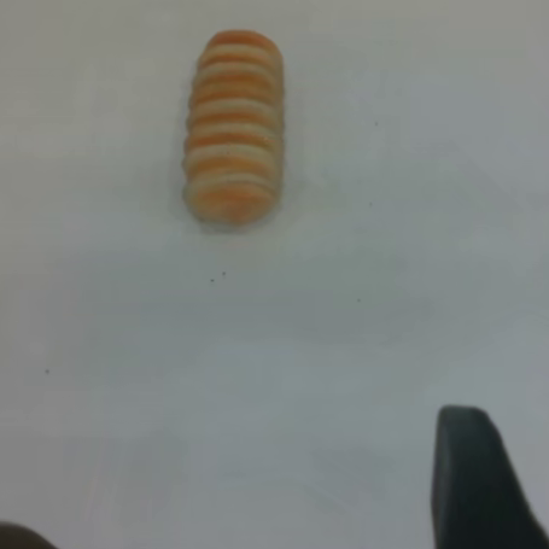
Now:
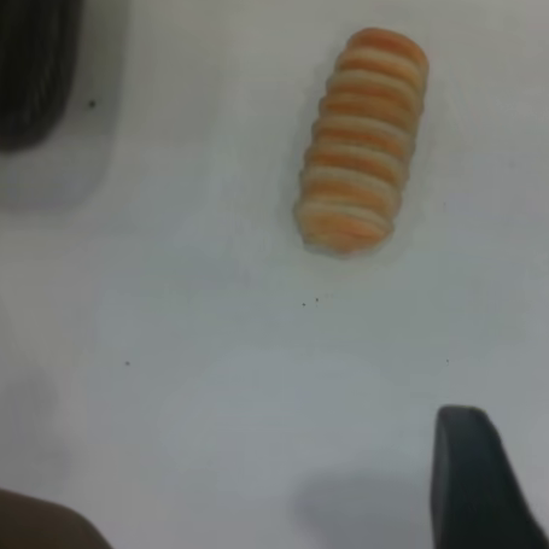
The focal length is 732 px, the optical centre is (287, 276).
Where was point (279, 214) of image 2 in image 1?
[173, 207]
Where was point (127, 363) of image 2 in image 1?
[48, 371]
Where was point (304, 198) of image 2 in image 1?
[190, 180]
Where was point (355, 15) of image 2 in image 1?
[209, 33]
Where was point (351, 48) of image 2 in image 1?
[209, 49]
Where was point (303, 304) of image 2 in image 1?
[212, 281]
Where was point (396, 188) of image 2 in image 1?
[273, 155]
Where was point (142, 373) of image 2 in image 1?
[65, 376]
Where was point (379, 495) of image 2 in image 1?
[321, 437]
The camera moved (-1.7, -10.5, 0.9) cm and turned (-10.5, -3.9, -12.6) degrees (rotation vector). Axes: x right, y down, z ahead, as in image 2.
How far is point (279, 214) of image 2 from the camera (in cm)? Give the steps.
Same point in image 1: (173, 207)
Lens distortion: small
Without the rotation = (173, 207) rotated by (10.5, 3.9, 12.6) degrees = (253, 51)
Parallax in y = 51 - 214 = -163 px
Pixels from centre = 51 - 276 = -225 px
Depth = (focal length · move down - pixels from centre · move ahead) / parallax = (732 · (-10.5) - (-225) · 0.9) / (-163) = (-7686 - (-202.5)) / (-163) = -7483.5 / (-163) = 45.9 cm
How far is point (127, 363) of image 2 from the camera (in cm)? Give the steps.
Same point in image 1: (48, 371)
Lens distortion: small
Without the rotation = (48, 371) rotated by (10.5, 3.9, 12.6) degrees = (102, 189)
Parallax in y = 189 - 363 = -174 px
Pixels from centre = 189 - 276 = -87 px
Depth = (focal length · move down - pixels from centre · move ahead) / parallax = (732 · (-10.5) - (-87) · 0.9) / (-174) = (-7686 - (-78.3)) / (-174) = -7607.7 / (-174) = 43.7 cm
